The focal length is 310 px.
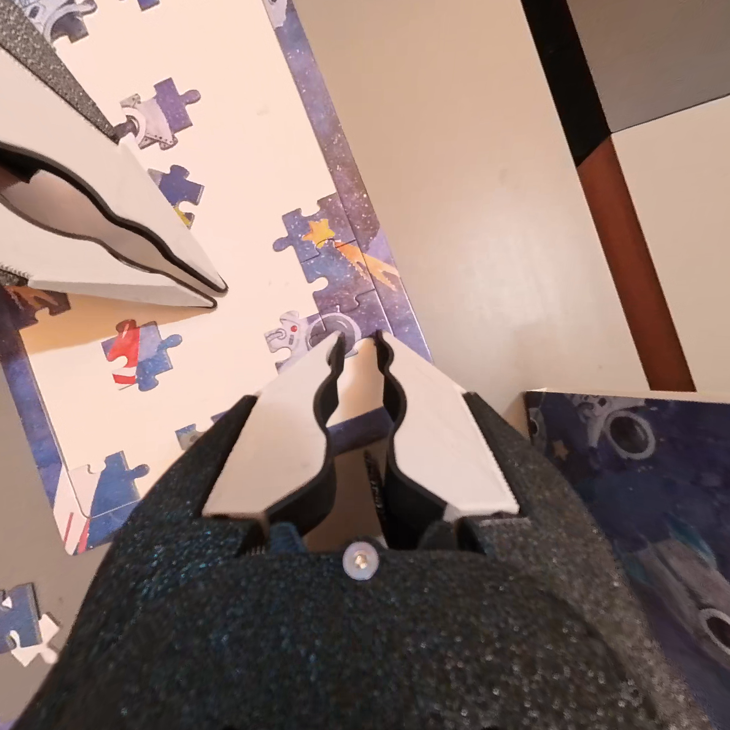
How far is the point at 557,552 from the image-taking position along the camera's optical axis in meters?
0.056

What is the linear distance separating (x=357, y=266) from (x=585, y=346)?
121mm

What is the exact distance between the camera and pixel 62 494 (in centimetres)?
16.3

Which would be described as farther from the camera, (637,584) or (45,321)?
(45,321)

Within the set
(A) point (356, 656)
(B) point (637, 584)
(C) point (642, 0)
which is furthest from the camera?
(C) point (642, 0)

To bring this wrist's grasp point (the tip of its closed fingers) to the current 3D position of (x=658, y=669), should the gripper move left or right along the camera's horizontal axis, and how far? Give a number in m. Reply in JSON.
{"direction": "right", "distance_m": 0.042}

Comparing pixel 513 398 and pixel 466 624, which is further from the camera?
pixel 513 398

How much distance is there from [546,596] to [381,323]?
12.6cm

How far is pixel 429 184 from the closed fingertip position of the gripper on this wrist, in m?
0.085

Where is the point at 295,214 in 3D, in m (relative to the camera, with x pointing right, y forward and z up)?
(-0.036, 0.160, 0.079)

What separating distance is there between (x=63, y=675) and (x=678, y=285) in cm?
23.9

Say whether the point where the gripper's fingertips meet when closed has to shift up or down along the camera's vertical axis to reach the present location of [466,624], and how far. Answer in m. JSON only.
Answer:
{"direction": "down", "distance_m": 0.053}

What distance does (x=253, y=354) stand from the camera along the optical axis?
0.160 metres

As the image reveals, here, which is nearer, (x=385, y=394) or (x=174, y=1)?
(x=385, y=394)

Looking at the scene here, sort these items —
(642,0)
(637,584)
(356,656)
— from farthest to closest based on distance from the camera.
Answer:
1. (642,0)
2. (637,584)
3. (356,656)

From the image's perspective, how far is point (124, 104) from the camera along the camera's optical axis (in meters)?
0.165

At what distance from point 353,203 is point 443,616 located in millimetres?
167

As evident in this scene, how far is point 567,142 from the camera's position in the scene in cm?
16.0

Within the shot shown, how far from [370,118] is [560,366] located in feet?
0.526

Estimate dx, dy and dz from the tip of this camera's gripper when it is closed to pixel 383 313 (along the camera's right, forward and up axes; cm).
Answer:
(1.1, 0.5, 1.1)

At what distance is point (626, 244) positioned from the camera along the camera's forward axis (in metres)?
0.154

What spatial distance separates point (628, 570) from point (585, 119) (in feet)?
0.678

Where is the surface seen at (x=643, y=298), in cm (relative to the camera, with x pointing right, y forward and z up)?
(14.0, 15.4, 3.3)

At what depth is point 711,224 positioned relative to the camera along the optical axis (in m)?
0.151

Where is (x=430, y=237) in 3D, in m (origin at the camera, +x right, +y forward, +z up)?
(0.034, 0.157, 0.065)

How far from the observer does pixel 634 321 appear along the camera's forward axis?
6.08 inches

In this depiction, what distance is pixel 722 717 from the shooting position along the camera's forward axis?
8.7 centimetres
